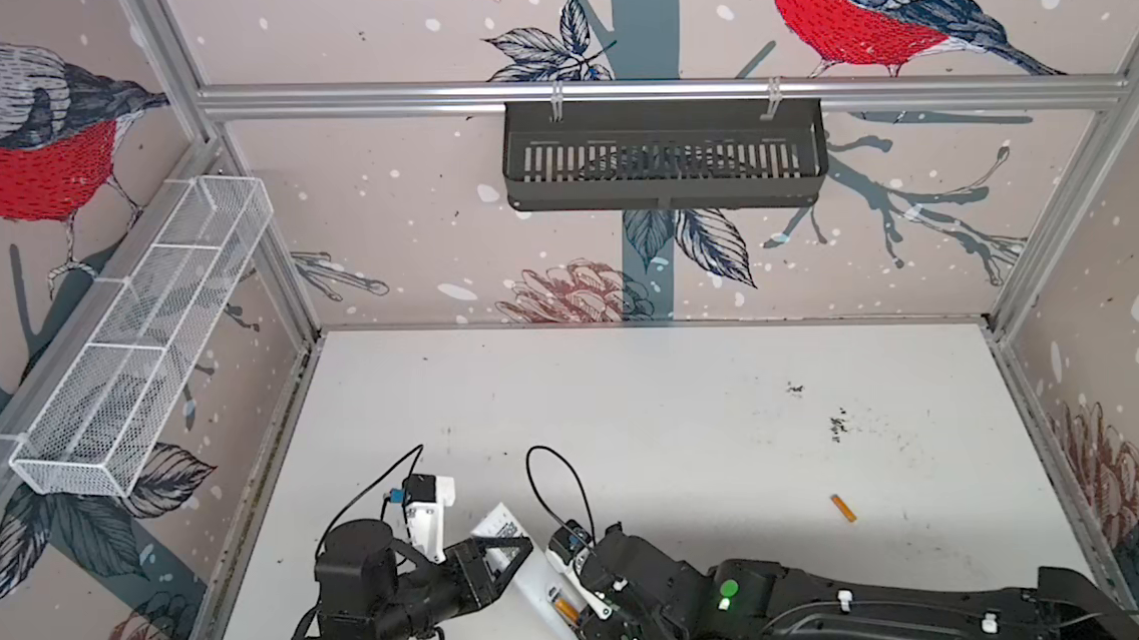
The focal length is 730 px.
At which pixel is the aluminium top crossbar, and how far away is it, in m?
(762, 96), 0.942 m
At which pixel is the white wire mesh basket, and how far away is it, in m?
(148, 322), 0.827 m
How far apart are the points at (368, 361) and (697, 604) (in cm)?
81.7
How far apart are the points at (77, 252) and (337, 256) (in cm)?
43.9
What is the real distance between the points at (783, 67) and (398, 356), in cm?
74.8
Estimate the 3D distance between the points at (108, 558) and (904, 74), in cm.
114.3
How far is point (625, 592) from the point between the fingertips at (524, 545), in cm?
23.0
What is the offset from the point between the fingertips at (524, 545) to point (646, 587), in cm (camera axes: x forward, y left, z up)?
-20.1, -12.4, 0.9
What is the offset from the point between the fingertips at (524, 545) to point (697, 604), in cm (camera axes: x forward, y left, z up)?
-17.8, -16.8, -1.1
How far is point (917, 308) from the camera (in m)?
1.273
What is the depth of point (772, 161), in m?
0.966
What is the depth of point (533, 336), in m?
1.287
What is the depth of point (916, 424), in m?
1.112
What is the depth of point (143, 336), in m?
0.814
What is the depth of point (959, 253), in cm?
118.5
